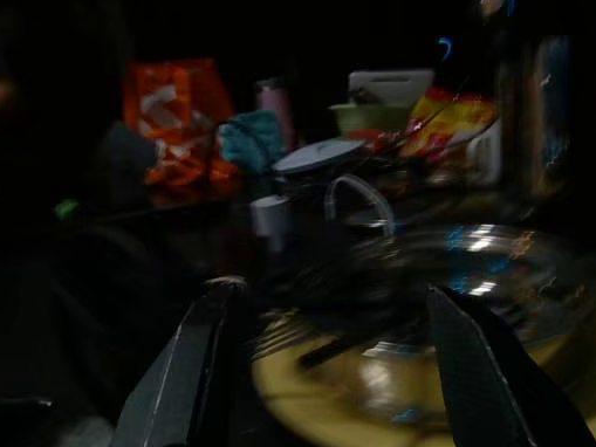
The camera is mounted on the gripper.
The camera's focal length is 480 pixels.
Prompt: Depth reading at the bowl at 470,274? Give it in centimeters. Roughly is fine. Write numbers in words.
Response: twenty-seven centimetres

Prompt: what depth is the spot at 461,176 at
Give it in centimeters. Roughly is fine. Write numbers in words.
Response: fifty-eight centimetres

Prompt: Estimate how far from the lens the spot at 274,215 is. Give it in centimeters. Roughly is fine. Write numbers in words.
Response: forty-six centimetres

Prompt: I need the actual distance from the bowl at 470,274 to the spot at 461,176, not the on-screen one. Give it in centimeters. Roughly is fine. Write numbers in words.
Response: thirty-four centimetres

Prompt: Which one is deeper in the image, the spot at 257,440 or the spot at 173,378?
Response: the spot at 257,440

